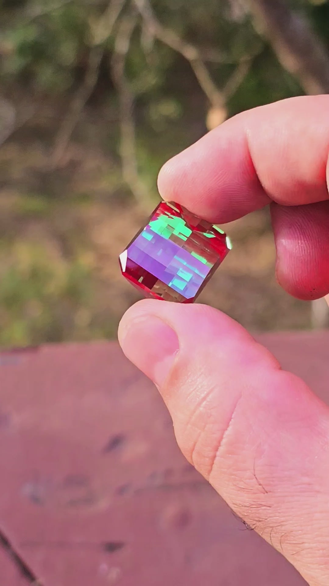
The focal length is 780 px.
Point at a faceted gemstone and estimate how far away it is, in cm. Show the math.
Pixel: (173, 254)
Edge pixels: (127, 279), (220, 229)
Span in pixels = √((220 - 127)² + (279 - 229)²) = 106 px
Real span ≈ 2.0 cm
Distance = focal length × real span / span in pixels = 780 × 2.0 / 106 = 14.7 cm
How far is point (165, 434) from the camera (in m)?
0.160
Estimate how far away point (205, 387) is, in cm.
13.4
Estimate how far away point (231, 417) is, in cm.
13.1
